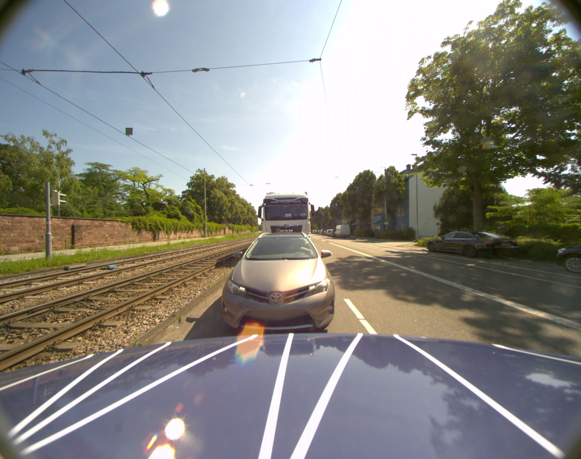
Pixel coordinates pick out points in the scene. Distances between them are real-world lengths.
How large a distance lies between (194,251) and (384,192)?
2677cm

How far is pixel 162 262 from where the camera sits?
9818 millimetres

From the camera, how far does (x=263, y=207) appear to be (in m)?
10.0

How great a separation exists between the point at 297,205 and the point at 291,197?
0.58 meters

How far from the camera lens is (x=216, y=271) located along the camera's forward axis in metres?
8.31

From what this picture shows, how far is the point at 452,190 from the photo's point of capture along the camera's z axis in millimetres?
17273

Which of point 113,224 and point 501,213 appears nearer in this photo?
point 113,224

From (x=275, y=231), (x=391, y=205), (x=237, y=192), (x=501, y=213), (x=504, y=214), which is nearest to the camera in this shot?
(x=275, y=231)

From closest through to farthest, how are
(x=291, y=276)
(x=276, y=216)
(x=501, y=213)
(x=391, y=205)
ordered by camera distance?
(x=291, y=276) < (x=276, y=216) < (x=501, y=213) < (x=391, y=205)

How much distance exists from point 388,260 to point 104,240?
20015 millimetres

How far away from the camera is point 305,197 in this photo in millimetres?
12601

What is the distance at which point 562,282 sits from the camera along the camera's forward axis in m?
6.42

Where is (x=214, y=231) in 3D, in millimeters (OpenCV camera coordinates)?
(-15169, -30, 40212)

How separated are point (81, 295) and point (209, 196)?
4723 centimetres

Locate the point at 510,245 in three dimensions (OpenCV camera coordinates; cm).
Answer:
(1078, 69, 1007)

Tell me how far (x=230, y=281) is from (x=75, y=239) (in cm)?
1689

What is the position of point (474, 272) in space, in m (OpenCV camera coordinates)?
(6.84, 1.52, 7.61)

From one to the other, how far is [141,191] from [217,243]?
2870cm

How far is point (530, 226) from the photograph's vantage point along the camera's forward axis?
552 inches

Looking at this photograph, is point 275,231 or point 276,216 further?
point 276,216

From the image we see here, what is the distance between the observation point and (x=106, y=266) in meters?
9.27

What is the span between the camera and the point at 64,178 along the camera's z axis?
1059 inches

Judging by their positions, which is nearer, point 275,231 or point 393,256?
point 275,231
